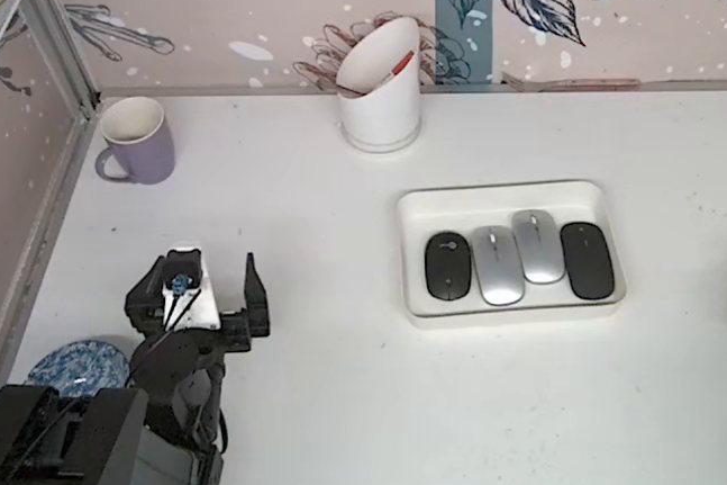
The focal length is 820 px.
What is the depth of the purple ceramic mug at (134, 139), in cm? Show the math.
Actual span ≈ 11.5 cm
Edge pixels: (134, 96), (134, 182)
Span in pixels = 182 − 96 = 86 px
Distance = focal length × actual span ÷ span in pixels = 820 × 11.5 ÷ 86 = 109.7 cm
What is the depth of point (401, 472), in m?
0.875
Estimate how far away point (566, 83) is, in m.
1.258
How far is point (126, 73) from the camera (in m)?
1.243
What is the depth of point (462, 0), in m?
1.173
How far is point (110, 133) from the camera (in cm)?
106.8
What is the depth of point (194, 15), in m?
1.169
